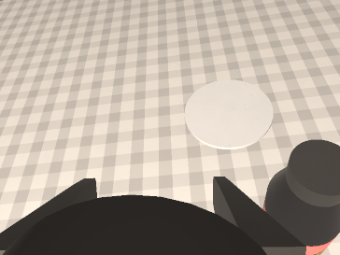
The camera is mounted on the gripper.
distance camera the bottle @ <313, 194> Its depth is about 13.7 cm.
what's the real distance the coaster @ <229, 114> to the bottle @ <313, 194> About 19.5 cm apart.
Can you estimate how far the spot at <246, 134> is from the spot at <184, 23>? 22.5 cm
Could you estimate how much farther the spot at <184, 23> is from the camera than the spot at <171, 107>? Estimated 9.7 cm.
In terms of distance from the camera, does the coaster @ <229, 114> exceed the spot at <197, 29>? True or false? False
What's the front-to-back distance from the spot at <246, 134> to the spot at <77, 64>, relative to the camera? Just about 12.1 cm.
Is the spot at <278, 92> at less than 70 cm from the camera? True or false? True
